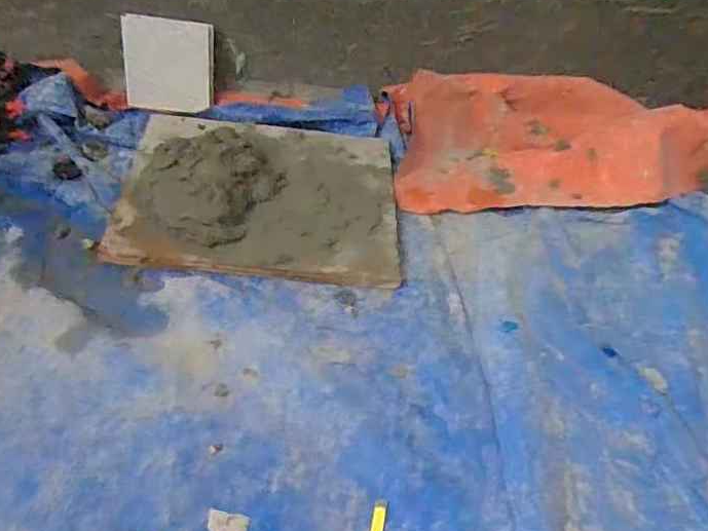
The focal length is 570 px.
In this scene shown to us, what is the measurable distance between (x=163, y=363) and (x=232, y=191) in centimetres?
28.6

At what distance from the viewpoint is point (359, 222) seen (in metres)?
0.90

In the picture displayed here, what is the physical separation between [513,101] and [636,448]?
0.66 metres

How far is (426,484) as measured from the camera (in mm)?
642

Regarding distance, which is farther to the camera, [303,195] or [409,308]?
[303,195]

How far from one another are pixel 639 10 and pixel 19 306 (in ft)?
3.77

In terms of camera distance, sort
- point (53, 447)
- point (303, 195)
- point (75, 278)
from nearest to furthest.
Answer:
point (53, 447) < point (75, 278) < point (303, 195)

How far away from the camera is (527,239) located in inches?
36.70

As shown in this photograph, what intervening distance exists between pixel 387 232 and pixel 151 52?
56.5 centimetres

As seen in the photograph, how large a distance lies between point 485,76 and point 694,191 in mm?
432

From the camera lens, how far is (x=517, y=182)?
41.53 inches

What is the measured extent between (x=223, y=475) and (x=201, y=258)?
30.7 centimetres

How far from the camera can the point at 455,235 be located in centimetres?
93.0

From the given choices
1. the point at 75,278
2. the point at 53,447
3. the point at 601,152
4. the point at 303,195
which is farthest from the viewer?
the point at 601,152

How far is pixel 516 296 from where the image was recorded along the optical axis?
84.7cm

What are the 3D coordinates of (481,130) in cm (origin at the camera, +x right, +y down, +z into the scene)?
(23.0, -24.2, 104.8)

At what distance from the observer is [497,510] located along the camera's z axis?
2.059ft

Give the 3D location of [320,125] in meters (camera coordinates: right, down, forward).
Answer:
(-0.063, -0.256, 1.067)

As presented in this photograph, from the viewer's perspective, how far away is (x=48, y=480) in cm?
60.3

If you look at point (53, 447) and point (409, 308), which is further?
point (409, 308)

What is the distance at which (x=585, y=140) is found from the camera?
1.07 m

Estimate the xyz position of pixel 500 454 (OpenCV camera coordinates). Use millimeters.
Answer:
(176, 226, 673)

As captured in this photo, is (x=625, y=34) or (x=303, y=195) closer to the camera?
(x=303, y=195)
